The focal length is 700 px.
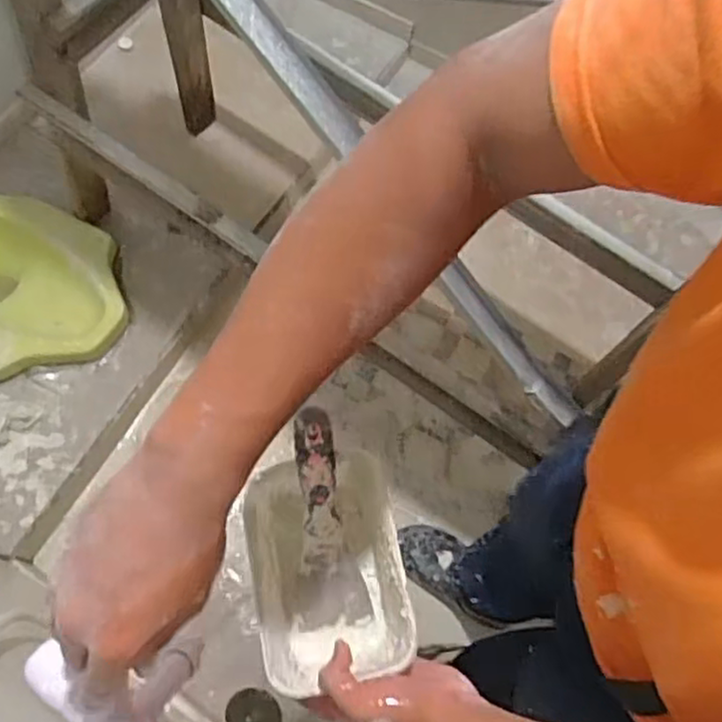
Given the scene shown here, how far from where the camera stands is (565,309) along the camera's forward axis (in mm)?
1618

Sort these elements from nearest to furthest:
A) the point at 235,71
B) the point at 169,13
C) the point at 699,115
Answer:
1. the point at 699,115
2. the point at 169,13
3. the point at 235,71

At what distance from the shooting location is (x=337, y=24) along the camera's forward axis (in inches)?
73.23

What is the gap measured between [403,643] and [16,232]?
1.345m

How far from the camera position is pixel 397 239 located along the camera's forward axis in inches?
14.23

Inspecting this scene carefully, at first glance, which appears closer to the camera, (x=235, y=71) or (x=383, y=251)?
(x=383, y=251)

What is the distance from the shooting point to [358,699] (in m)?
0.496

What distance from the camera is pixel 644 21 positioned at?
288 mm

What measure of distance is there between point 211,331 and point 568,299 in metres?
0.814

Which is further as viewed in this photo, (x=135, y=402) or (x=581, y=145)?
(x=135, y=402)

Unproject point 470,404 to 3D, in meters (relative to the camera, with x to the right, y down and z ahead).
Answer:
(0.167, 0.066, 1.059)

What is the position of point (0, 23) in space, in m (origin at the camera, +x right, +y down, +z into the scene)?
(-0.708, -0.663, 1.370)

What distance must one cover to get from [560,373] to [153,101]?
114.2 centimetres

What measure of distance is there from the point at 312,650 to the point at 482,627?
0.819 metres

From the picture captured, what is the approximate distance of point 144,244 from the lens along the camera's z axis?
151.2 cm

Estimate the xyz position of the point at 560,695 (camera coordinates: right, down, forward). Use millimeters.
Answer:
(269, 451, 938)

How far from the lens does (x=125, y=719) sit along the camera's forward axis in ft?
1.358

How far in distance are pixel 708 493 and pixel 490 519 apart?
1106 millimetres

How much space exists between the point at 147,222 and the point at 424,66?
3.020 ft

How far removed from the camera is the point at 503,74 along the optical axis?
1.117ft

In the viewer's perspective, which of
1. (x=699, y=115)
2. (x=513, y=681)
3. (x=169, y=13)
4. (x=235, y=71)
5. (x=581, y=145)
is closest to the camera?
(x=699, y=115)

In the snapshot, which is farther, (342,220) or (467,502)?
(467,502)

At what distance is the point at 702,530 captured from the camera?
0.358 meters
